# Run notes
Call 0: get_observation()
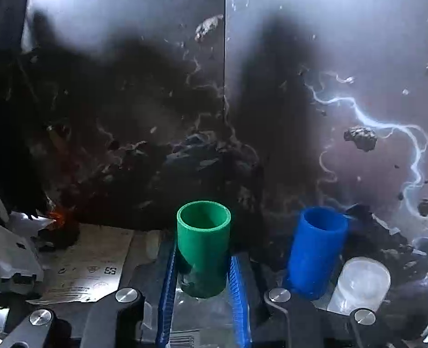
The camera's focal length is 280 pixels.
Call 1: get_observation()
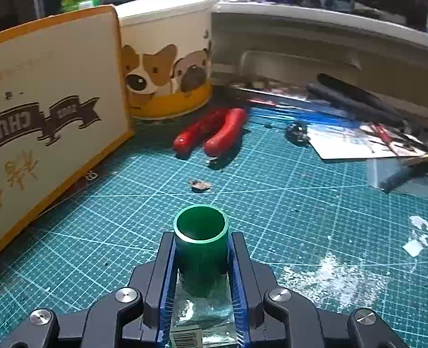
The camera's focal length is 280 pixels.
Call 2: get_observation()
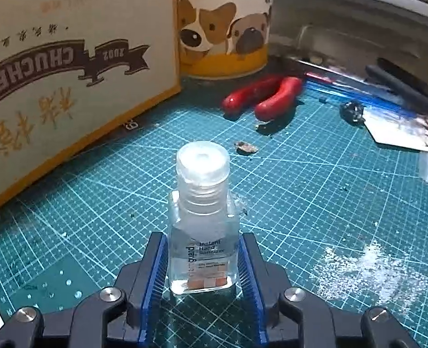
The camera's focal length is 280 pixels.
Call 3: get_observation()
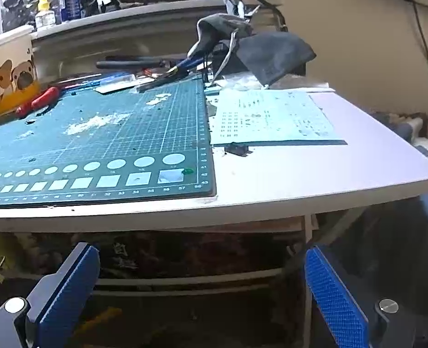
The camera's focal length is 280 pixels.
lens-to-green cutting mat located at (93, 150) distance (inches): 9
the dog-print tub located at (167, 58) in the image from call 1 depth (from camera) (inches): 12
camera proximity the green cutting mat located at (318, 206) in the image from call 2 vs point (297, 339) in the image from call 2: point (297, 339) in the image from call 2
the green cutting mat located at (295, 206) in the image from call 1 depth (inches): 9
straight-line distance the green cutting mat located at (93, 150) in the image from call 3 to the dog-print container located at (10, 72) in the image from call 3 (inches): 13
